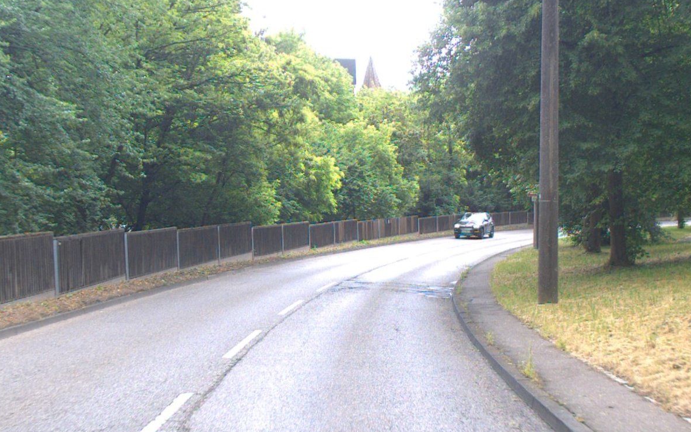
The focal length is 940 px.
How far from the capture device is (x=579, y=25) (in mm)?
22993

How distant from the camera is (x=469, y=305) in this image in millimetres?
18887

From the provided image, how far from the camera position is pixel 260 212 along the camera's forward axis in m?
38.2

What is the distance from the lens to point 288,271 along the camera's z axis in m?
30.1

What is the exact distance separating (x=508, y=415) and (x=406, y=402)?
0.98 meters

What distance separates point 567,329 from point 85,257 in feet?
30.3

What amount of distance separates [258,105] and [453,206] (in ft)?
129

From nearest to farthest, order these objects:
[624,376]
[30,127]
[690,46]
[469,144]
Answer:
1. [624,376]
2. [30,127]
3. [690,46]
4. [469,144]

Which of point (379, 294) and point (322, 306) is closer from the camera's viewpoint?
point (322, 306)

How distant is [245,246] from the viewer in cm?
3116

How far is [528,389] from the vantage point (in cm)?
939

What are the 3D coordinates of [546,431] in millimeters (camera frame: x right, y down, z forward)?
(1647, 1685, 7748)

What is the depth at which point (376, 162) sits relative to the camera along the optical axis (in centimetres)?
5573

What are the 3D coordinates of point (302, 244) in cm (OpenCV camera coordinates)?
(-177, 113, 3893)

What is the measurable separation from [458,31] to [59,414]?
16.4 m

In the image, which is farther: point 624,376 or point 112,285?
point 112,285

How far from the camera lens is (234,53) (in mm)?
30654

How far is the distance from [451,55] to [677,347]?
12.9 metres

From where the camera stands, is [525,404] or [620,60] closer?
[525,404]

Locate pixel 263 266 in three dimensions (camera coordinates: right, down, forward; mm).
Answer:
(-2756, 1630, 31541)

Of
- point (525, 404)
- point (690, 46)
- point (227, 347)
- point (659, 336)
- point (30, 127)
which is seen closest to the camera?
point (525, 404)

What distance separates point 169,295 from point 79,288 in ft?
10.6

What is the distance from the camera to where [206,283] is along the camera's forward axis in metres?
24.2
